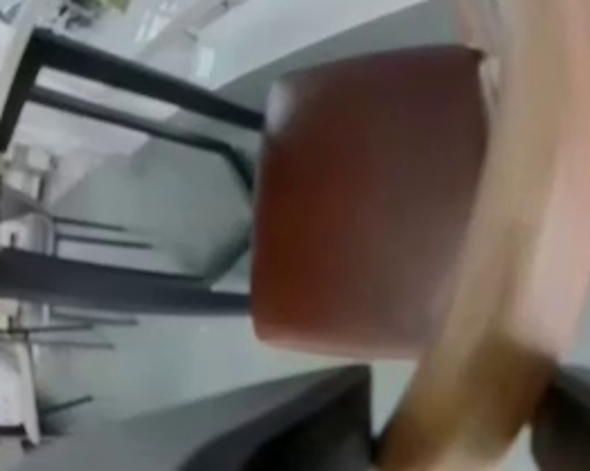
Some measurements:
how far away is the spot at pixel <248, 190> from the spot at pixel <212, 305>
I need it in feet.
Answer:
1.5 feet
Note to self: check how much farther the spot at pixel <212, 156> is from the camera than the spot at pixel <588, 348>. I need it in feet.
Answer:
2.6 feet
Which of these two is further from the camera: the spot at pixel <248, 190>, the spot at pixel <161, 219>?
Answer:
The spot at pixel <161, 219>
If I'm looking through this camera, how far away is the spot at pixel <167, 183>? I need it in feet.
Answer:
4.9 feet
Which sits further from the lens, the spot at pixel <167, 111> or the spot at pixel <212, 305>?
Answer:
The spot at pixel <167, 111>
